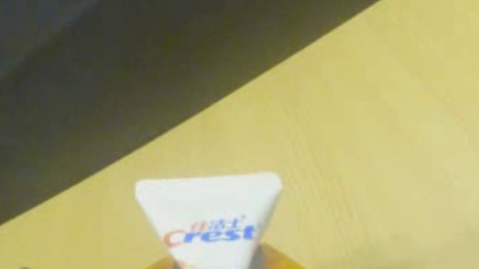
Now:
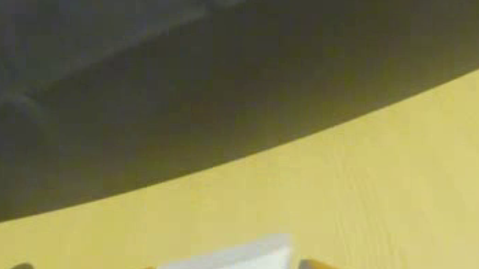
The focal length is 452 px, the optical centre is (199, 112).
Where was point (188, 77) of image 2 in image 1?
[116, 54]
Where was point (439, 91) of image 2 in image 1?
[370, 16]
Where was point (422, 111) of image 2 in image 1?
[355, 43]
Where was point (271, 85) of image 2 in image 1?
[198, 44]
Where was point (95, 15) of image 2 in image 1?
[6, 16]
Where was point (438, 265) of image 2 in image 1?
[395, 221]
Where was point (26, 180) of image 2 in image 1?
[1, 181]
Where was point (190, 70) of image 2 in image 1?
[115, 47]
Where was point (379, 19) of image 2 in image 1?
out of view
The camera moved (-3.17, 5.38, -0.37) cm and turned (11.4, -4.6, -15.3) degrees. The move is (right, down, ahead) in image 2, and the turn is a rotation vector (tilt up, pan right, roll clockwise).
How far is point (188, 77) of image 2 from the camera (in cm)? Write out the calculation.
Match in image 1: (116, 54)
Lens distortion: too large to triangulate
Depth: about 51.0 cm
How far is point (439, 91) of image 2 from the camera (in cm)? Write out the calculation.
Match in image 1: (370, 16)
Lens distortion: too large to triangulate
Depth: about 42.9 cm
